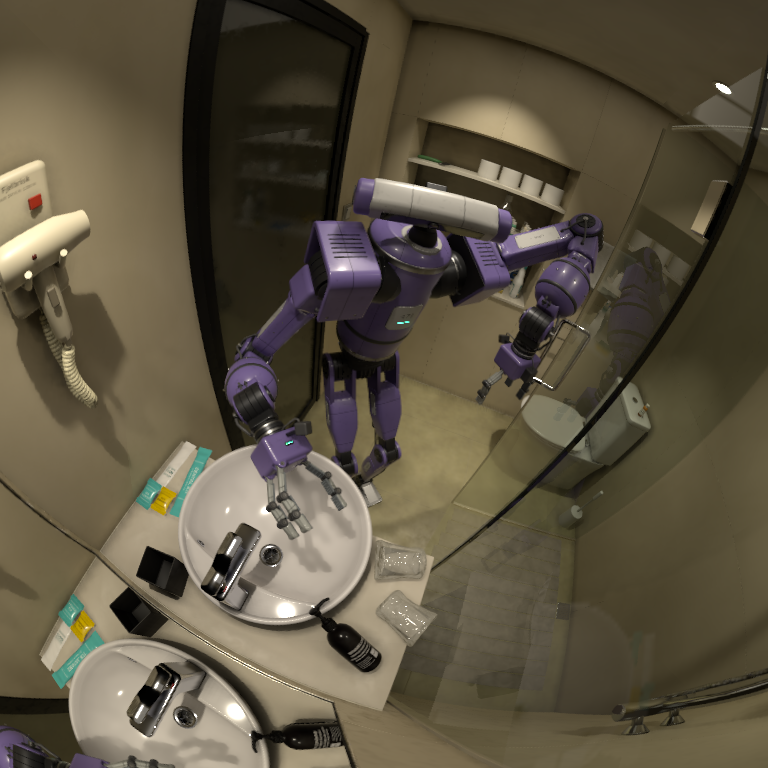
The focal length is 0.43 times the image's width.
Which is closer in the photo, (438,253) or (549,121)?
(438,253)

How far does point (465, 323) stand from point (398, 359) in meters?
0.98

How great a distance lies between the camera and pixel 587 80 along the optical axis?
0.88m

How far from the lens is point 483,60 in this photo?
995 millimetres

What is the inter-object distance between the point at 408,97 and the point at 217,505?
1931 millimetres

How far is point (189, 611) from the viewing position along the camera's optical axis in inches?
21.54

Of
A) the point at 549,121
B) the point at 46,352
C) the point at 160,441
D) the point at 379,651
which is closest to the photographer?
the point at 46,352

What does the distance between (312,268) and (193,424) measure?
617 millimetres

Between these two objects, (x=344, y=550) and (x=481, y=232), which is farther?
(x=344, y=550)

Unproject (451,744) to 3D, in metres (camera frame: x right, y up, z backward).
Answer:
(0.102, -0.547, -0.276)

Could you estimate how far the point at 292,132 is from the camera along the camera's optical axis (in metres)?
0.79

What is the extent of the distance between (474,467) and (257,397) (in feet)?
5.54

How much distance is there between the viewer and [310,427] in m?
0.56

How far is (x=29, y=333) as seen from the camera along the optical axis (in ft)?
1.02

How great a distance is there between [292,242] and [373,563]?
1.08m

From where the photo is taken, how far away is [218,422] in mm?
1045

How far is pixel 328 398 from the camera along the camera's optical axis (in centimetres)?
115.9

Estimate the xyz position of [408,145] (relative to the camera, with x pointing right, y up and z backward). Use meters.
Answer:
(0.129, 1.254, -1.421)

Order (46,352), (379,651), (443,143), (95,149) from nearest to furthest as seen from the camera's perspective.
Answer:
(95,149) → (46,352) → (379,651) → (443,143)

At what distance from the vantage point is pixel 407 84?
46.84 inches

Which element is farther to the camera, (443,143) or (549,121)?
(443,143)

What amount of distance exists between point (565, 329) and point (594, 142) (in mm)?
1113

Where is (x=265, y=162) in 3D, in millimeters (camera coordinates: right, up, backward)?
(-339, 633, -755)
